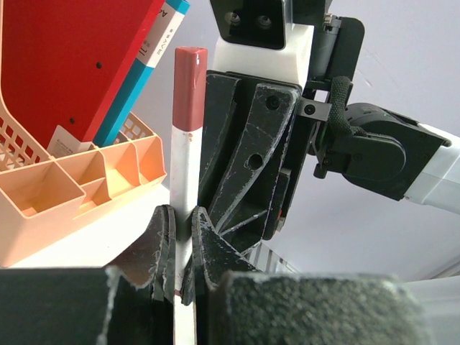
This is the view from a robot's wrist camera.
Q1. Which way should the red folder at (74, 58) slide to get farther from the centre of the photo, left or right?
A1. Left.

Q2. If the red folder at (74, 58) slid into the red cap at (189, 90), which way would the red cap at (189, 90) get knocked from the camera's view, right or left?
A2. Right.

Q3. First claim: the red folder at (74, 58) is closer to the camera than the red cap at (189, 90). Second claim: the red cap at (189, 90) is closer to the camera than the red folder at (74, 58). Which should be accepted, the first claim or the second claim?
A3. The second claim.

